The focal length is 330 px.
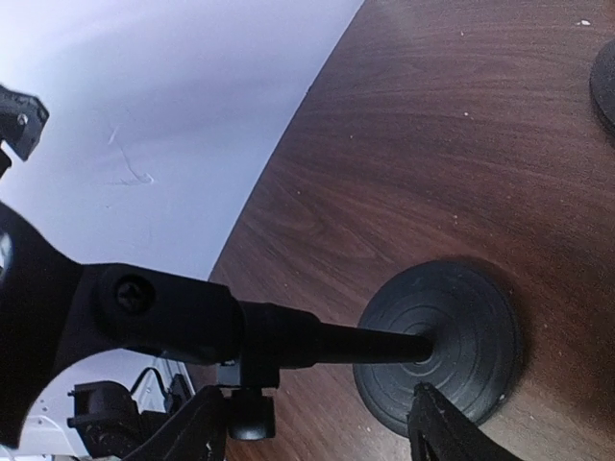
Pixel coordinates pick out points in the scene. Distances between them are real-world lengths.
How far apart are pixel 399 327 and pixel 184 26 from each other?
46.1cm

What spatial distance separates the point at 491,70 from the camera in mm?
226

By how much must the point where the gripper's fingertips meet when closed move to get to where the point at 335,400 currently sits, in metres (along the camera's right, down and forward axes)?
(0.016, 0.077, 0.133)

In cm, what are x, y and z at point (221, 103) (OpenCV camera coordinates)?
(-13.5, -18.6, 44.8)

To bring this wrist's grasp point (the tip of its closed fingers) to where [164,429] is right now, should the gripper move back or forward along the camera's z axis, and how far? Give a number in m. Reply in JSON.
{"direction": "back", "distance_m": 0.029}

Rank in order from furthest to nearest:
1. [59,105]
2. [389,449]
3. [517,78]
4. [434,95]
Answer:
[59,105]
[434,95]
[517,78]
[389,449]

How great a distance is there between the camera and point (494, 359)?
0.482ft

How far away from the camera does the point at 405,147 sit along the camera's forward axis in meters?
0.27

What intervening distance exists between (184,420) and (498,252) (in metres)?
0.19

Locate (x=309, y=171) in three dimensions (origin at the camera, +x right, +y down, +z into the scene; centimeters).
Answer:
(-0.3, -6.4, 36.6)

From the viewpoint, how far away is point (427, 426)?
0.251ft

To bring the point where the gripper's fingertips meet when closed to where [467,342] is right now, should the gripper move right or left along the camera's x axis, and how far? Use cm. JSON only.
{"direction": "right", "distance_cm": 8.5}

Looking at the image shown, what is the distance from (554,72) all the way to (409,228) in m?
0.17

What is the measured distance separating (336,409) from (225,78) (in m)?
0.44

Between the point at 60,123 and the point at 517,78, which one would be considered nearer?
the point at 517,78

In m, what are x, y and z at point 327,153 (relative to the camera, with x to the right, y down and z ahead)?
(0.017, -0.083, 0.356)

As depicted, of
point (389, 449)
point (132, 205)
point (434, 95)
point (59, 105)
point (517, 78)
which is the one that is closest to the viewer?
point (389, 449)

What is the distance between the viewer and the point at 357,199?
292 millimetres

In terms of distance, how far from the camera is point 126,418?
26.3cm

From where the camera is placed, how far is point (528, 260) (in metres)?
0.16

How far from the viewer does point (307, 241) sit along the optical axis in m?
0.32

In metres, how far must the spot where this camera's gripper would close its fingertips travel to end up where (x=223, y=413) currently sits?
0.03

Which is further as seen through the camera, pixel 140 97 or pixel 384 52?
pixel 140 97

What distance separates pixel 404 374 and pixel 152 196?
41.6 centimetres

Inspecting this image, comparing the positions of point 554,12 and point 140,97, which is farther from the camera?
point 140,97

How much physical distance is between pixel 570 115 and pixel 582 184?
5.4cm

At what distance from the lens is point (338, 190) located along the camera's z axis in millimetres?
316
